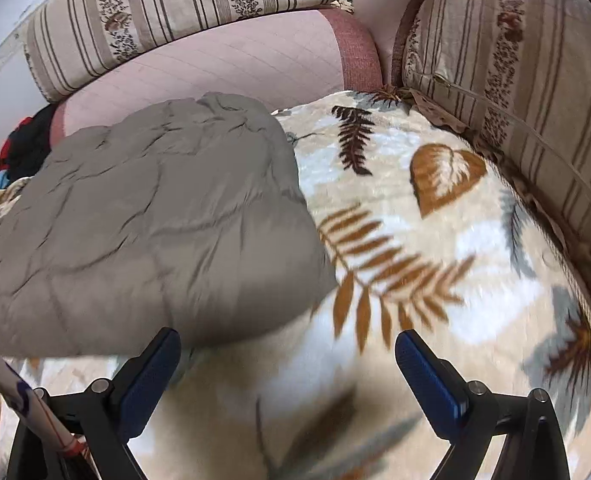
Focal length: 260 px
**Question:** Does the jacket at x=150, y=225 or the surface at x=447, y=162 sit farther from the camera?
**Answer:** the surface at x=447, y=162

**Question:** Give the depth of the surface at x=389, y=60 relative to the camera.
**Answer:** 447 millimetres

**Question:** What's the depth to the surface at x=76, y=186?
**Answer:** 171 millimetres

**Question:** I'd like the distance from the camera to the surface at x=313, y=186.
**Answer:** 286 millimetres

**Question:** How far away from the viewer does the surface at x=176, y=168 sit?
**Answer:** 192 millimetres

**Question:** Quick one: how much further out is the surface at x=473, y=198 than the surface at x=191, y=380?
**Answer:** 81 millimetres

